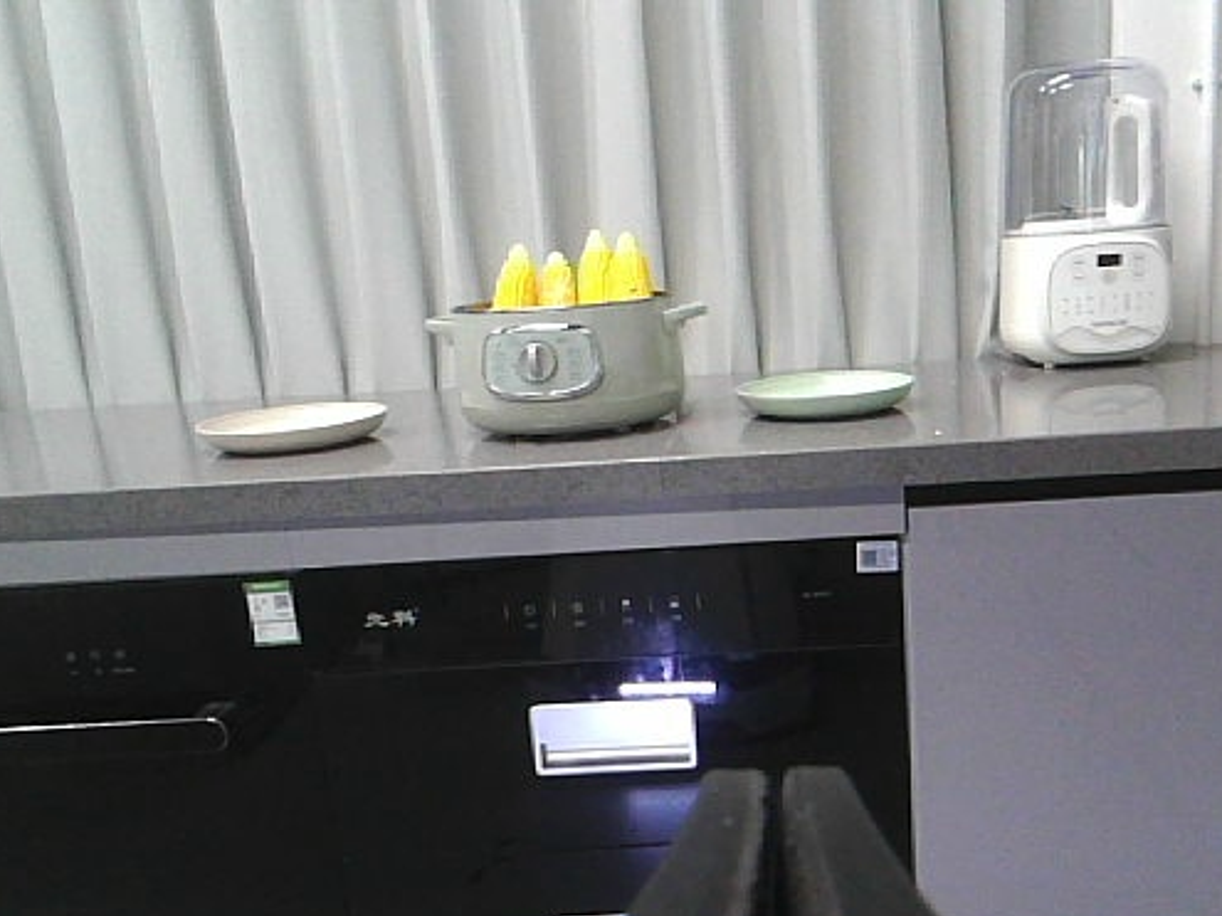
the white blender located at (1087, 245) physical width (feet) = 0.7
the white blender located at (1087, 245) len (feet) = 1.2
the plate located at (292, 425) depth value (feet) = 4.5
